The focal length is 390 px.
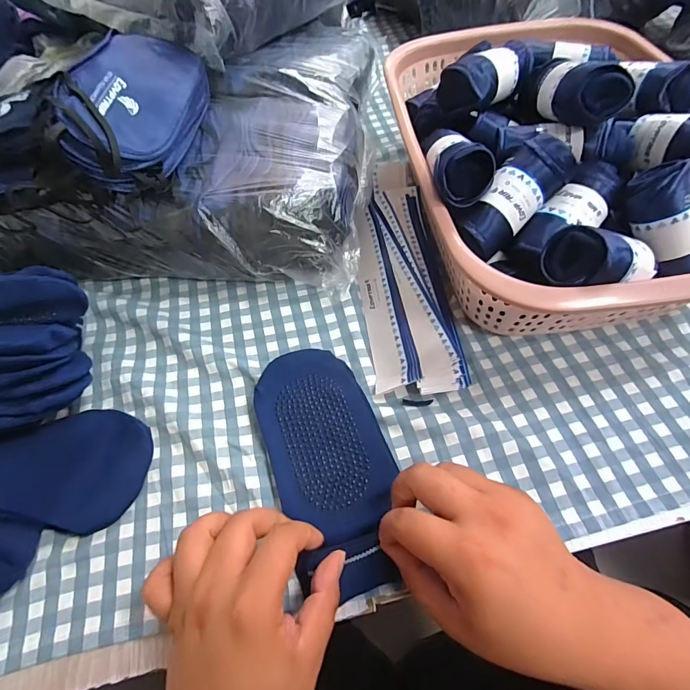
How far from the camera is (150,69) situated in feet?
1.13

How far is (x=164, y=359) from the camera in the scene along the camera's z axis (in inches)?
14.52

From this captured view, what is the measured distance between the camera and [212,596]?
21.2cm

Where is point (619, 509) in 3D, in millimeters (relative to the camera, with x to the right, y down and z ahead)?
(194, 116, 283)

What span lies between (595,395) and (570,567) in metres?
0.16

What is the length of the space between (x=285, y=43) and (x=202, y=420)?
1.527 feet

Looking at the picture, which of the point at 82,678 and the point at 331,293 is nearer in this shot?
the point at 82,678

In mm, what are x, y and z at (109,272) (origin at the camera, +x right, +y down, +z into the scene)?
(-243, -75, 396)

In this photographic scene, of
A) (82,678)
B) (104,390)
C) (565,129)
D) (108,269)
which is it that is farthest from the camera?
(108,269)

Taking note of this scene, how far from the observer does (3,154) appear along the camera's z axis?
12.93 inches

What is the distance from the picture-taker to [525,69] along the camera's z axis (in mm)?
355

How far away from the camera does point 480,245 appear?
0.29m

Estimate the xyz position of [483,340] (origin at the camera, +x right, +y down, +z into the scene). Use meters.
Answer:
(0.125, -0.004, 0.357)

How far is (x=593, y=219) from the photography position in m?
0.29

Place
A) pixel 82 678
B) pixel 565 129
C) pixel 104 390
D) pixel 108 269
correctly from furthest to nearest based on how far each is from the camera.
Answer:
1. pixel 108 269
2. pixel 104 390
3. pixel 565 129
4. pixel 82 678

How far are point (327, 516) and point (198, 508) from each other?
9.9cm

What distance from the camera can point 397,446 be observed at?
31.5cm

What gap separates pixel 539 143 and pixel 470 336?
0.16 metres

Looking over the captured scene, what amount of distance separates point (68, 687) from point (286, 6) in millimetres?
655

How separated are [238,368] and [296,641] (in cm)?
20.7

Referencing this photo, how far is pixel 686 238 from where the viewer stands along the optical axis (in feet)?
0.93

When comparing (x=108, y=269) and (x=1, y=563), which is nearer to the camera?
(x=1, y=563)

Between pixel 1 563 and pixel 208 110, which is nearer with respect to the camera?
pixel 1 563
